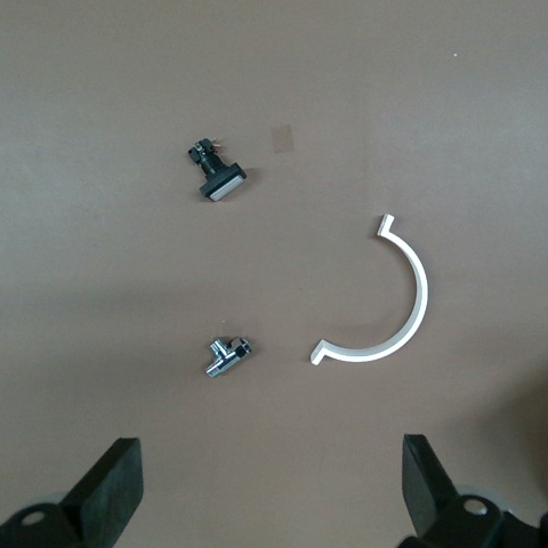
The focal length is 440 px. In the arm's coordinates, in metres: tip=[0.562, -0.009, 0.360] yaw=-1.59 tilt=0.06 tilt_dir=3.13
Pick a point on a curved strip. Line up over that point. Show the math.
Curved strip: at (325, 348)
Spot straight below the gripper: (294, 284)
Error right in the image: about 0.036 m
Error up in the image: about -0.075 m
Image right, in the arm's axes = (cos(yaw), sin(yaw)) = (cos(-1.59), sin(-1.59)) = (-0.019, -1.000)
Image up, in the arm's axes = (-sin(yaw), cos(yaw)) = (1.000, -0.019)
Move = error right * image right + error up * image up = 0.036 * (-0.019, -1.000) + (-0.075) * (1.000, -0.019) = (-0.076, -0.035) m
Target = tip + move = (0.562, -0.009) + (-0.076, -0.035) = (0.486, -0.044) m
Distance to move = sqrt((-0.076)^2 + (-0.035)^2) = 0.084 m
Lined up before moving (within 0.02 m)? 0.084 >= 0.02, so no
